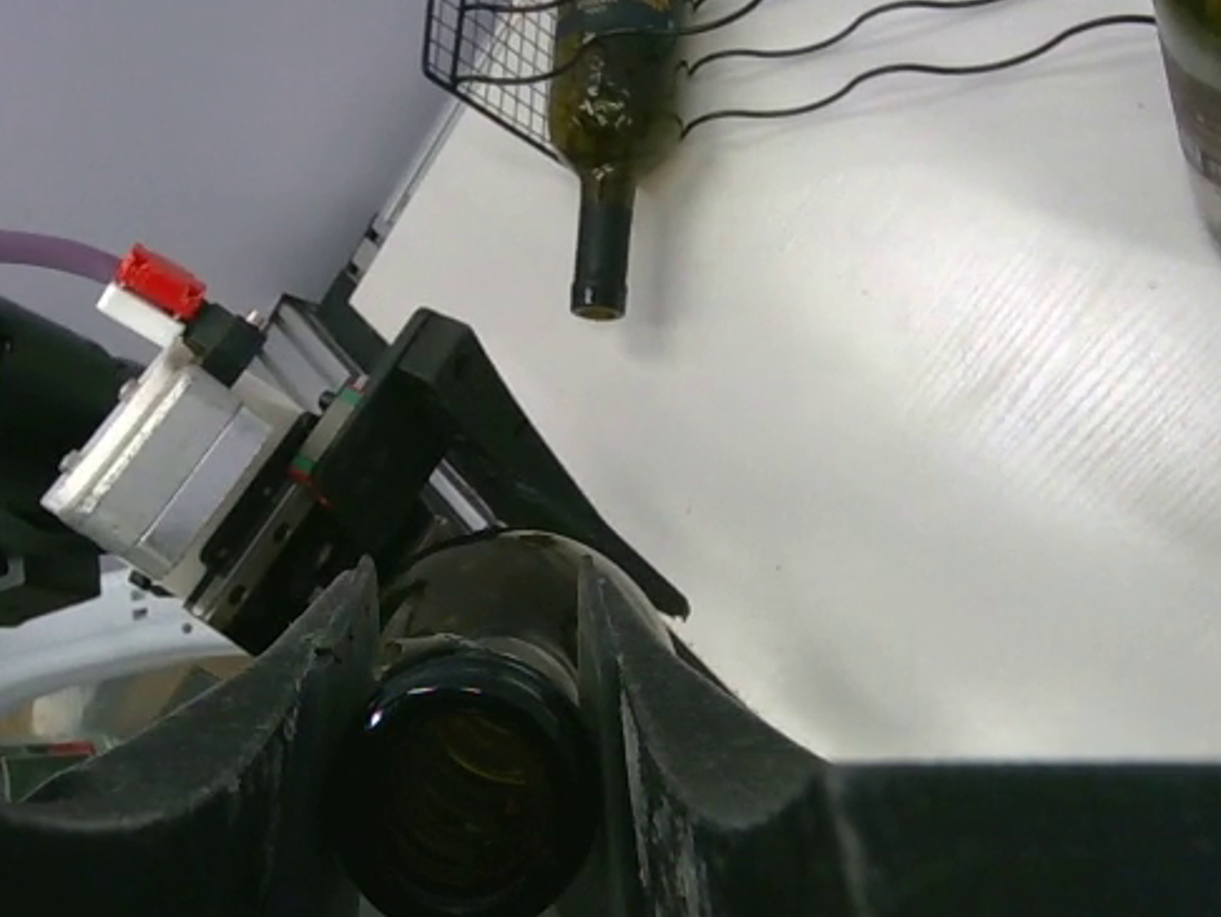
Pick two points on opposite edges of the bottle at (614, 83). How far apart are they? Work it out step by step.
Real size ≈ 6.3 cm
Endpoints: (555, 79), (672, 87)
Size in the image = √((672 - 555)² + (87 - 79)²) = 117 px
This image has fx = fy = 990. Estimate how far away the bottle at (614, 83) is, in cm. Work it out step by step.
Depth = focal length × real size / size in the image = 990 × 6.3 / 117 = 53.3 cm
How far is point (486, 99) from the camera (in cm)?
67.7
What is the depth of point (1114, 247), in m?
0.422
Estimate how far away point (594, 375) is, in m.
0.580
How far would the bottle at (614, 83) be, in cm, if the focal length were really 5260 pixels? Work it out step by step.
Depth = focal length × real size / size in the image = 5260 × 6.3 / 117 = 283.2 cm
